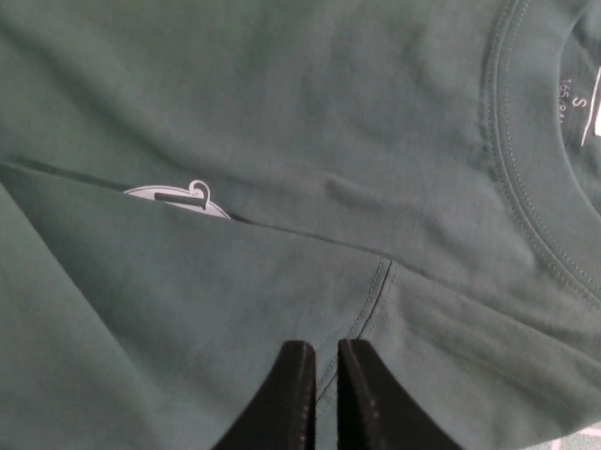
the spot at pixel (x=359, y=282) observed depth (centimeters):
23.4
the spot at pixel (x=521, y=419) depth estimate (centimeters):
22.5
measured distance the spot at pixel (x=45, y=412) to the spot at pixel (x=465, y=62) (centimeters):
22.3
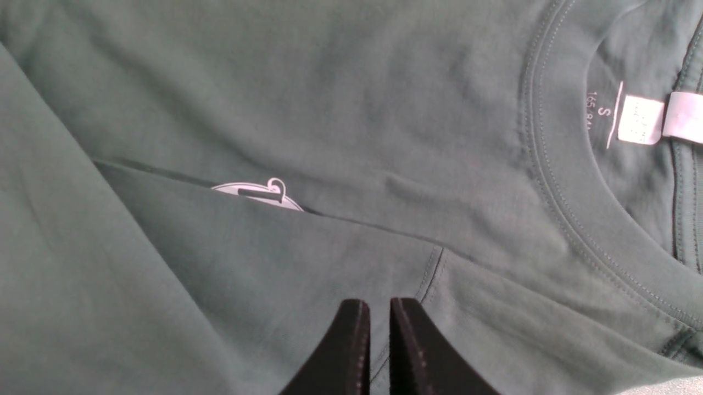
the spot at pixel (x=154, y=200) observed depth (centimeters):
24.8
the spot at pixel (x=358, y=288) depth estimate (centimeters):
23.8
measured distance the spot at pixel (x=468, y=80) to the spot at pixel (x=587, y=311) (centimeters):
12.2
